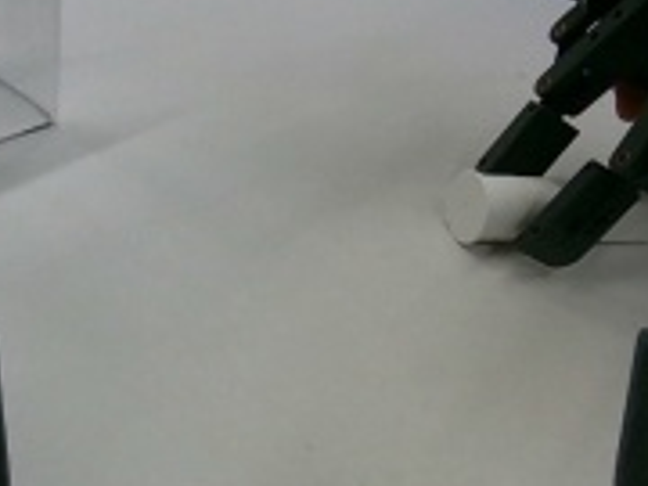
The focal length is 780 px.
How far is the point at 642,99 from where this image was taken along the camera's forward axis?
0.313 meters

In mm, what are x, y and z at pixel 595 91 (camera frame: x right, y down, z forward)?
(101, -56, 310)

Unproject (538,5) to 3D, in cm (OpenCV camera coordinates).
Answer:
(14.1, -15.7, 55.5)

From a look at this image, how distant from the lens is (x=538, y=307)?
0.933 feet

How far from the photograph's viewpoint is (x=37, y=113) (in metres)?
0.295

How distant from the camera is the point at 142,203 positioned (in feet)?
0.917

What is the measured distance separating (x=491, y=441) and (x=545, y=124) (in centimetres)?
13.7

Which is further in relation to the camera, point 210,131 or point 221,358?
point 210,131

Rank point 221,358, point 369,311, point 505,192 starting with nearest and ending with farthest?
point 221,358
point 369,311
point 505,192

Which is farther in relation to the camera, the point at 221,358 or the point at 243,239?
the point at 243,239

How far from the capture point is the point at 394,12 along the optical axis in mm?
486

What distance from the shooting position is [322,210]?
30.3 cm

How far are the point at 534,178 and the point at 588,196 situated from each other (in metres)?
0.046

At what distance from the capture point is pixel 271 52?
0.407 metres

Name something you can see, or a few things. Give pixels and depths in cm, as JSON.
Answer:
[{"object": "tube", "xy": [495, 207], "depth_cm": 29.1}]

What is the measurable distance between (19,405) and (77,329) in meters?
0.032

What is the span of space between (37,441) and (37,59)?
15.1 centimetres

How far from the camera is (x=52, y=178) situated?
279 millimetres
